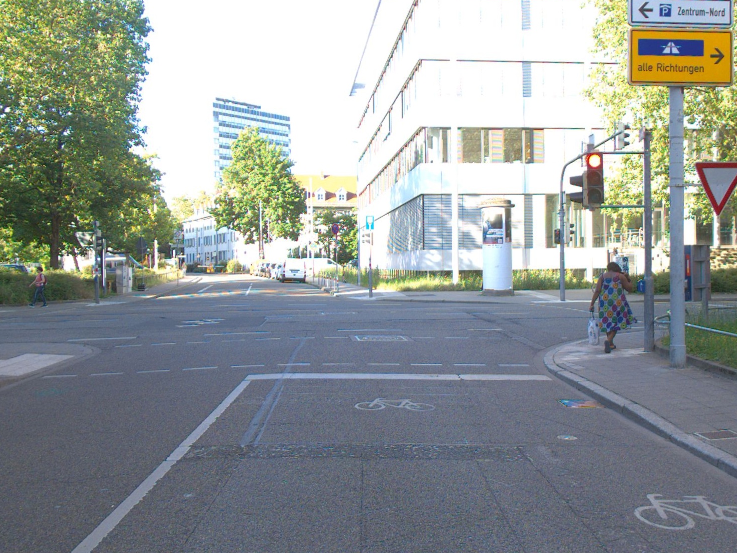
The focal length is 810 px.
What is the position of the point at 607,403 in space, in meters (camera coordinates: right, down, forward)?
(2.84, 1.44, 9.50)

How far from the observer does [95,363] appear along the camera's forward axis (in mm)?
14114

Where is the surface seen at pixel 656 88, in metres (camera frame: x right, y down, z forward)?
(4.66, -2.90, 12.81)

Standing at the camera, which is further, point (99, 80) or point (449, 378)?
point (99, 80)

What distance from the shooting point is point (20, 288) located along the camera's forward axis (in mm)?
34988

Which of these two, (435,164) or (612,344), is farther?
(435,164)

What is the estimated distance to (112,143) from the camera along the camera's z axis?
36.3 meters

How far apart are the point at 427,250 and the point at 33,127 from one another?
888 inches

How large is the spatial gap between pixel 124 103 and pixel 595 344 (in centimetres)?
2869

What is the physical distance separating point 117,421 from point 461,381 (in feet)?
15.0

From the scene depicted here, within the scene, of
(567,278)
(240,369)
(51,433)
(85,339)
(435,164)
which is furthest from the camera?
(435,164)

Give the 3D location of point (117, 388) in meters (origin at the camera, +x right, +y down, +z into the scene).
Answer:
(-3.40, 1.44, 11.10)

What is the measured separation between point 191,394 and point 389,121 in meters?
55.1

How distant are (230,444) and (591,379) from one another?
5454 millimetres

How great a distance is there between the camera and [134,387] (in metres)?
11.0

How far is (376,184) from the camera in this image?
7420 cm

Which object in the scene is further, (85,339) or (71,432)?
(85,339)

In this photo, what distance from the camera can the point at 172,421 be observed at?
8.26 metres

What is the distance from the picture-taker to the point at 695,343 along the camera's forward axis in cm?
1214

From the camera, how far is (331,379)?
11010mm

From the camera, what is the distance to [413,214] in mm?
51287

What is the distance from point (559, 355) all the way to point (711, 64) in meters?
5.13

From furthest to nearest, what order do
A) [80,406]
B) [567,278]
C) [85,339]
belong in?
[567,278] > [85,339] > [80,406]
